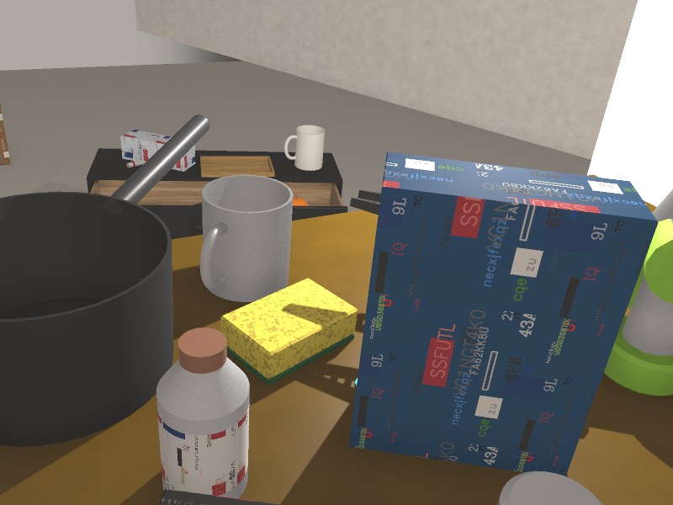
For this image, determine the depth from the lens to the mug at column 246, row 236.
~63.1cm
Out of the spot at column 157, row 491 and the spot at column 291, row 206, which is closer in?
the spot at column 157, row 491
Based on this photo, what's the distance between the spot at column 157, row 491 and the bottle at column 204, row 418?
~9.5cm
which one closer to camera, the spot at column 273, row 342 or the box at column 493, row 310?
the box at column 493, row 310
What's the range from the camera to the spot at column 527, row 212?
~39.8cm
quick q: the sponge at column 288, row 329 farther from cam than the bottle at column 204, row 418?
yes
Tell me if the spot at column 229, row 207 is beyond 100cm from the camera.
no
